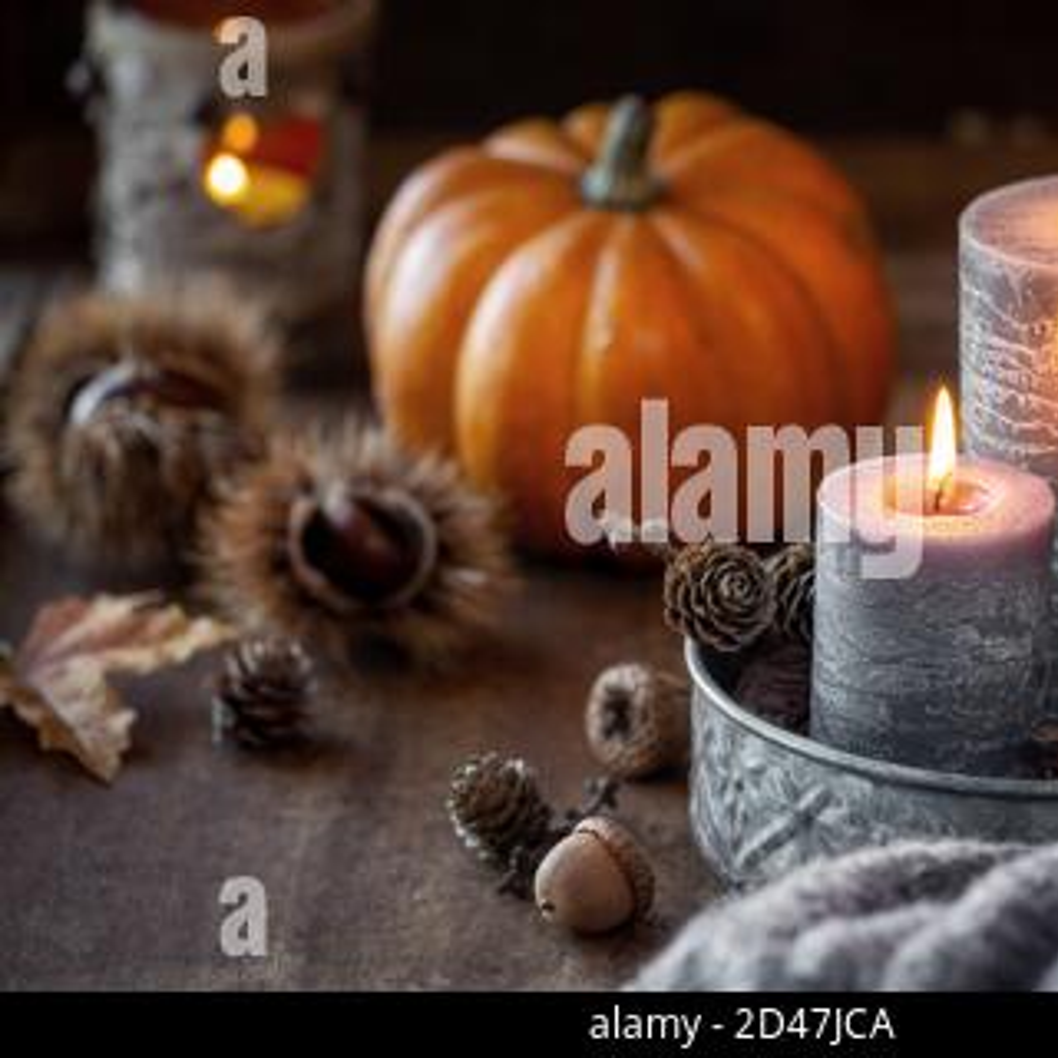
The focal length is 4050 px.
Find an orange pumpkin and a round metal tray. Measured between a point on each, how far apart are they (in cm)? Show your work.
Orange pumpkin: at (619, 292), depth: about 108.2 cm
Round metal tray: at (894, 801), depth: about 83.8 cm
Difference in the image plane: about 13.6 cm
Depth difference = 108.2 - 83.8 = 24.4 cm
Distance = sqrt(difference in the image plane^2 + depth difference^2) = sqrt(13.6^2 + 24.4^2) = 27.9 cm
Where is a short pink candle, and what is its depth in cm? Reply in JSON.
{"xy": [930, 613], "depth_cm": 83.5}
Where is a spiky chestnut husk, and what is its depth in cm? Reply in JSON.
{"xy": [358, 550], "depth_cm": 102.6}
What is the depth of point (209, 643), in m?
1.025
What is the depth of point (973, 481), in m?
0.852
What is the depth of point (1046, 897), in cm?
76.8
